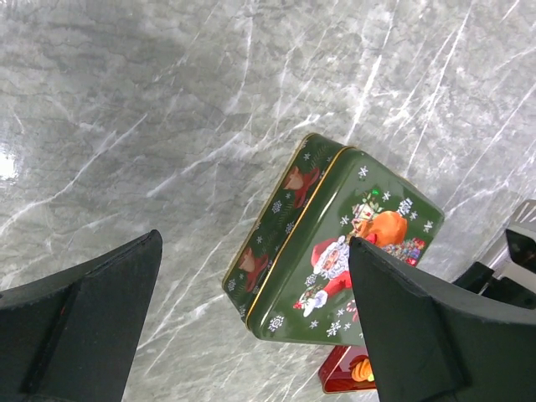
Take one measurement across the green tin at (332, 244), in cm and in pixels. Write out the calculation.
Physical span: about 16.5 cm
Opposite edges: (271, 339), (383, 166)
Span in pixels = sqrt((383 - 271)^2 + (339 - 166)^2) = 206 px
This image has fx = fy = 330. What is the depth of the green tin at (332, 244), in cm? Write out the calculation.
Distance = focal length * physical span / span in pixels = 330 * 16.5 / 206 = 26.4 cm
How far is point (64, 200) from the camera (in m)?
0.207
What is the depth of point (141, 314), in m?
0.127
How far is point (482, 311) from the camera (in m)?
0.068
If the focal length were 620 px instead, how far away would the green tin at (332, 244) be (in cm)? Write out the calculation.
Distance = focal length * physical span / span in pixels = 620 * 16.5 / 206 = 49.7 cm
